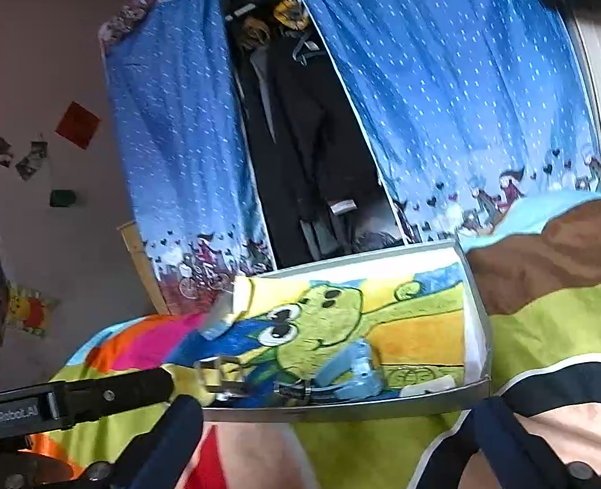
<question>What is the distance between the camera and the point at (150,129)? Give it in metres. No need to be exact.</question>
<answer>1.21</answer>
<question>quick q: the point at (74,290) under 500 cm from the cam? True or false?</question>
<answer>True</answer>
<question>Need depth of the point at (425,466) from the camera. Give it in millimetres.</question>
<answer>204</answer>
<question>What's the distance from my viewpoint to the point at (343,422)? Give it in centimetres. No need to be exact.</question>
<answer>27</answer>
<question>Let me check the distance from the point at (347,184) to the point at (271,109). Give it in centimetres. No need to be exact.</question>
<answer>34</answer>
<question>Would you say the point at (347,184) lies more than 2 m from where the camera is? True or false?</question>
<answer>False</answer>
